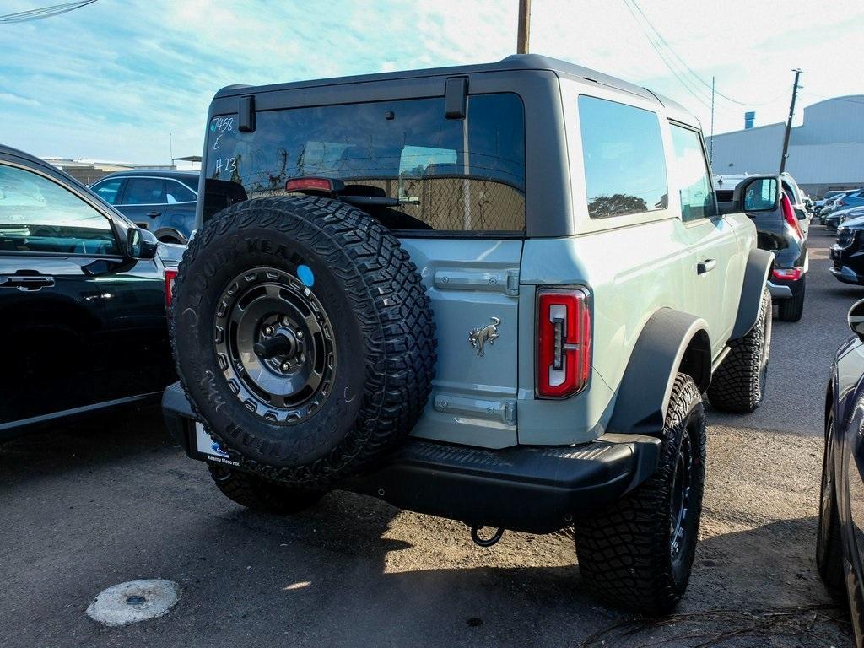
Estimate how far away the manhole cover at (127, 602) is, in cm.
286.5
